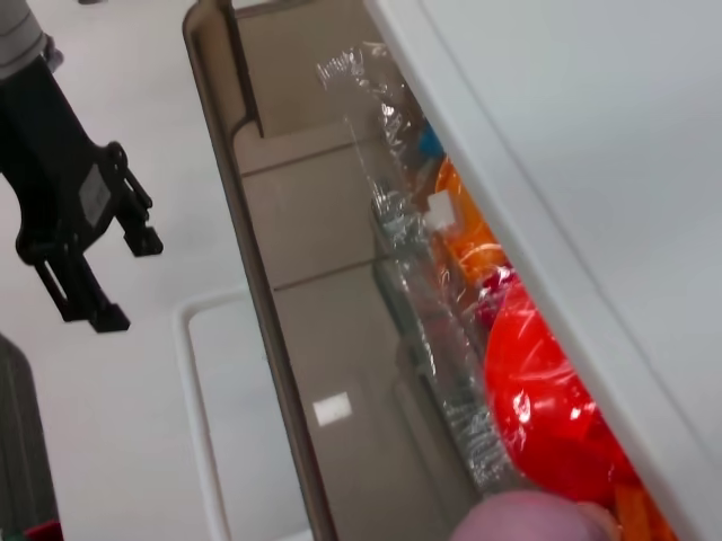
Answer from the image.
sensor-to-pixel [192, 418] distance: 47.0 centimetres.
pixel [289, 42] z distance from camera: 29.8 centimetres.
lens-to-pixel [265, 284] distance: 23.9 centimetres.
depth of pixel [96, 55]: 59.7 centimetres.
